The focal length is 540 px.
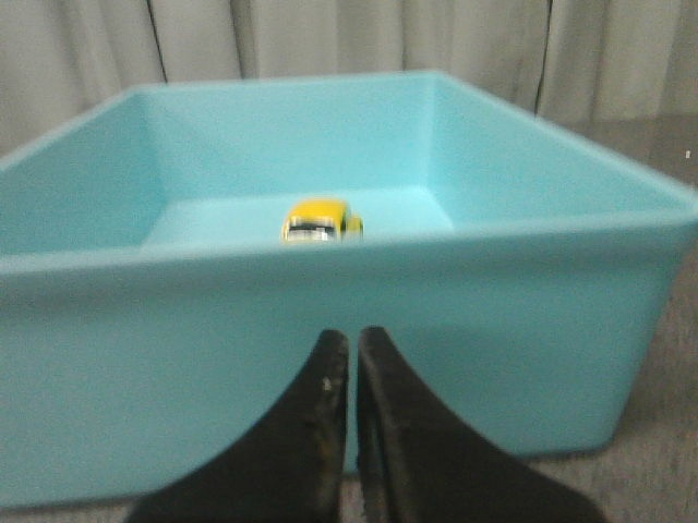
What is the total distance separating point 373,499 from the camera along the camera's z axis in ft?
0.26

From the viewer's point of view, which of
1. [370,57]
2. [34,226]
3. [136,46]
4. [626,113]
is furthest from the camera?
[626,113]

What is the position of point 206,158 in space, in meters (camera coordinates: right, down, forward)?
(-0.114, -0.065, 0.430)

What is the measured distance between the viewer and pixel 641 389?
229 mm

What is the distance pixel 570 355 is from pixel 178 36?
527 mm

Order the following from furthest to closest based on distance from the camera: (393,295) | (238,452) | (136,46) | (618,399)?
(136,46) > (618,399) > (393,295) > (238,452)

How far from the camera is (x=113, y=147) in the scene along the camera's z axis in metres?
0.34

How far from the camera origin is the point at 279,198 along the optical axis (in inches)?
17.61

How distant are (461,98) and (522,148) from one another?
0.10 meters

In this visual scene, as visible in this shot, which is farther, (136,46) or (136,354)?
(136,46)

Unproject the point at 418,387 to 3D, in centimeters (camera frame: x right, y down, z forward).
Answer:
(1.1, 2.3, 8.6)

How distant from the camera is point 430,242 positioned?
5.60 inches

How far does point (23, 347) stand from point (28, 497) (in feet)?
0.21

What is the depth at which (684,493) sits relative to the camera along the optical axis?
0.596 feet

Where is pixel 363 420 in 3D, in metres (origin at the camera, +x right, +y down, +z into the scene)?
(0.002, 0.032, 0.094)

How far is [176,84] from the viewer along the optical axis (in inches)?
23.05

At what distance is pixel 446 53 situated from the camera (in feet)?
2.03

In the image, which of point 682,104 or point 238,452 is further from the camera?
point 682,104

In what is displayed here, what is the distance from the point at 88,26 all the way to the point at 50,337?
499 millimetres

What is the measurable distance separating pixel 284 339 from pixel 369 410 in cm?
7.0

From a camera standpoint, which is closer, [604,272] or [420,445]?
[420,445]

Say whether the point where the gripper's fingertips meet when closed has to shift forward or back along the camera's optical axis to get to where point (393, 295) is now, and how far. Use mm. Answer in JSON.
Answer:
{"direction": "forward", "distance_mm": 34}

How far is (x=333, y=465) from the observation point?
0.06 metres

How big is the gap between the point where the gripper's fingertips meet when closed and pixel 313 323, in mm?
38

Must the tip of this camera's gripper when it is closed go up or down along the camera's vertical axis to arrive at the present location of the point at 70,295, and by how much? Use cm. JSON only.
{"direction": "up", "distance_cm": 1.9}

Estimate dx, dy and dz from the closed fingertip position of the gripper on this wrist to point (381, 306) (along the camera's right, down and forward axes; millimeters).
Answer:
(9, -14, 35)
